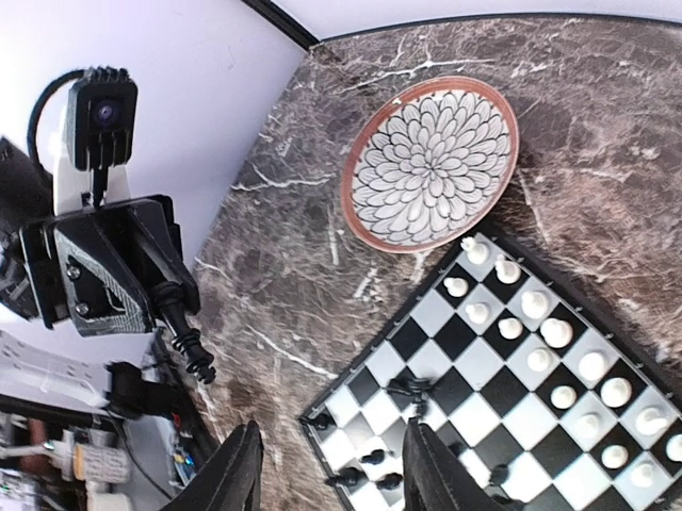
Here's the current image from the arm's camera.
How far does the camera sit from the spot at x=193, y=323?
1: 129.5 centimeters
2: 62.9 centimeters
3: 266.5 centimeters
4: 548.6 centimeters
2
Tell me how far it is between the spot at x=369, y=408 and the spot at x=437, y=198.
1: 38.2 centimeters
2: 21.3 centimeters
2
Depth to the spot at x=437, y=198, please.
1: 133.9 centimeters
2: 85.7 centimeters
3: 35.1 centimeters
4: 54.9 centimeters
3
Find the depth of the spot at x=306, y=236.
1: 25.8 centimeters
2: 48.5 centimeters
2
Tell me the distance between the spot at x=193, y=323 and the spot at x=471, y=438.
1: 28.0 centimeters
2: 52.7 centimeters
2
How far does the camera sit from the spot at x=369, y=408?
1: 31.6 centimeters
2: 53.2 centimeters
1
